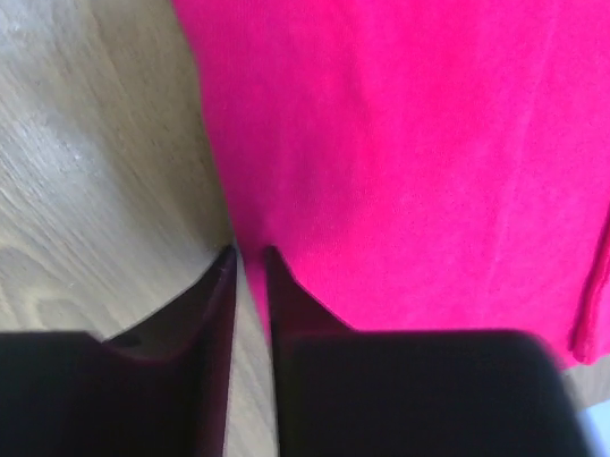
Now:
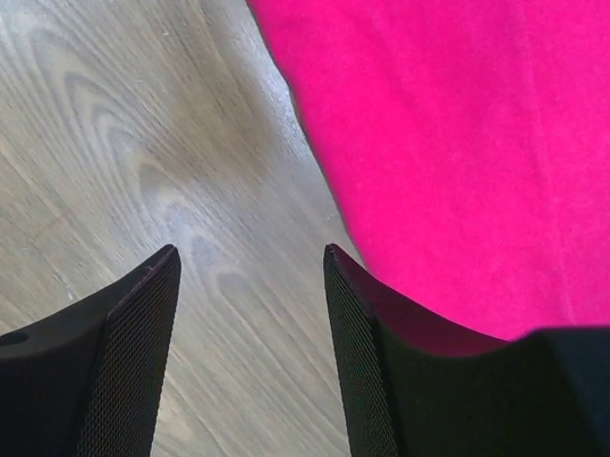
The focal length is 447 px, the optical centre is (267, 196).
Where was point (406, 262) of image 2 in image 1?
hidden
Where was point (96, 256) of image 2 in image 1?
out of view
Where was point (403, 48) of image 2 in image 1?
[383, 35]
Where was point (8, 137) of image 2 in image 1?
out of view
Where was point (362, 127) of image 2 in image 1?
[295, 138]
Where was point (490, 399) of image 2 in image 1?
on the gripper
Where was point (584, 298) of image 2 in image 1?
hidden
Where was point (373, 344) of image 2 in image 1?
on the gripper
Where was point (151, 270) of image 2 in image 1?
on the gripper
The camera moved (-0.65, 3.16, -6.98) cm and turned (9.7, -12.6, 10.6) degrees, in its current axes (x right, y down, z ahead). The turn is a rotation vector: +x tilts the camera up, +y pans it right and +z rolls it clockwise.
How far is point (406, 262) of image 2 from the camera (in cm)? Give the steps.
Match in image 1: hidden, so can't triangulate
Depth by eye ≈ 22.3 cm
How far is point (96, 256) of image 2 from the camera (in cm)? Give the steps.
Match in image 1: out of view, so can't triangulate
Depth by eye ≈ 20.6 cm
